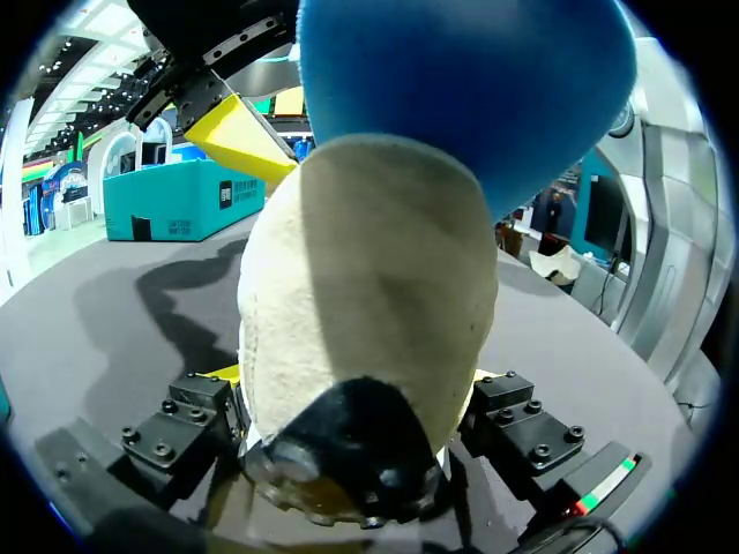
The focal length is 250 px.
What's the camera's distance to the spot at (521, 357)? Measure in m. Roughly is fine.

about 0.16 m

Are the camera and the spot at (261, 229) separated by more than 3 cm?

yep

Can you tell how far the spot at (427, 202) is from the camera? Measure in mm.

about 45 mm

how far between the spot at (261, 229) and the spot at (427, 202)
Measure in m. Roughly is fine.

about 0.04 m

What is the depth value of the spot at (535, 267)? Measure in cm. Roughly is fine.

about 172 cm

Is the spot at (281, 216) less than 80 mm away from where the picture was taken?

yep

